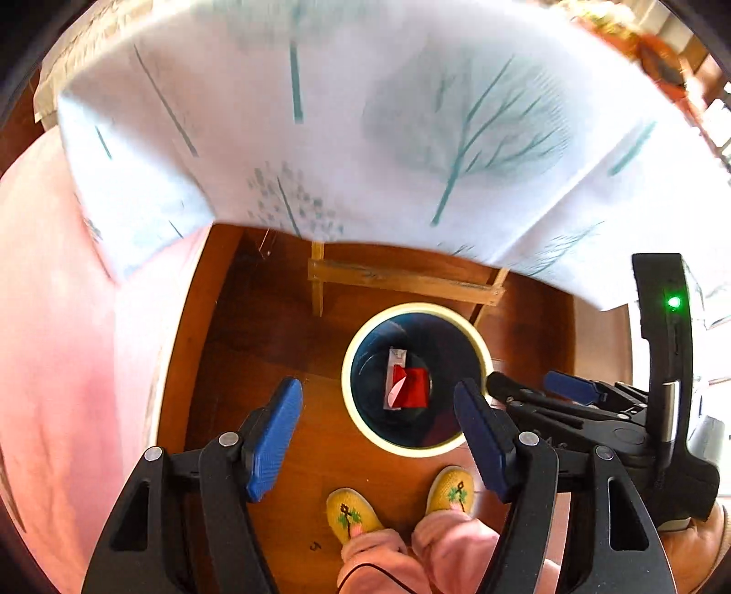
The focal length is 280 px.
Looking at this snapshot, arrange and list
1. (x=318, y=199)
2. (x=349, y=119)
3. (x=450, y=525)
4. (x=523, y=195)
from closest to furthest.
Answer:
1. (x=349, y=119)
2. (x=523, y=195)
3. (x=318, y=199)
4. (x=450, y=525)

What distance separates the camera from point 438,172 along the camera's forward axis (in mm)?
138

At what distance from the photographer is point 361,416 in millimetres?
428

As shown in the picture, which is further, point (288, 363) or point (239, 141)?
point (288, 363)

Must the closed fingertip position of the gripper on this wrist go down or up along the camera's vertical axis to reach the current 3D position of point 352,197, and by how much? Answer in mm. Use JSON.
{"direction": "up", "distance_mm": 110}

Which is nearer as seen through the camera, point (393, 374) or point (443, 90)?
point (443, 90)

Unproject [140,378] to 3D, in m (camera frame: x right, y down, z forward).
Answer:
(-0.312, 0.083, 0.263)

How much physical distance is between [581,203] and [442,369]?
50.6 centimetres

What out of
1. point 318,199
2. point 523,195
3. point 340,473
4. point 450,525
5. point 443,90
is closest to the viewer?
point 443,90

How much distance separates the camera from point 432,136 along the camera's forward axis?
0.379 ft

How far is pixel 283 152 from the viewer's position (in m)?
0.133

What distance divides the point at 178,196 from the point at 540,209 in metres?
0.268

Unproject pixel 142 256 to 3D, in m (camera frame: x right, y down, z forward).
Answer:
(-0.224, -0.055, 0.193)

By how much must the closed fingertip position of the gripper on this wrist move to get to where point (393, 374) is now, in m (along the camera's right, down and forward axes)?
(0.034, 0.096, 0.474)

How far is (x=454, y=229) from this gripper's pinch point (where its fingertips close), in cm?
12.3

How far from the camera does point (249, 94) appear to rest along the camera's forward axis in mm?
93

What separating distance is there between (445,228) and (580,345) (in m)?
0.719

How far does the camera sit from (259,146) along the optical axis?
0.421 feet

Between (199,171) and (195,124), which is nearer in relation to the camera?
(195,124)

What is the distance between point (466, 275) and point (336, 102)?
734 mm

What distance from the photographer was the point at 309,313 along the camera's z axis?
70.5 centimetres

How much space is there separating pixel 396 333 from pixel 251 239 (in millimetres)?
499

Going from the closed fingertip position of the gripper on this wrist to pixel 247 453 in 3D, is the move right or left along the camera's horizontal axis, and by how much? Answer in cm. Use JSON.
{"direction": "left", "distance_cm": 3.7}

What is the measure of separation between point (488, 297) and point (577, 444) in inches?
21.52

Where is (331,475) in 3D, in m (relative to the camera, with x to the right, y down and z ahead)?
(-0.112, 0.387, 0.591)

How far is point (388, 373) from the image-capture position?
0.608 metres

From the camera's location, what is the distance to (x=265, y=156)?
13.6 cm
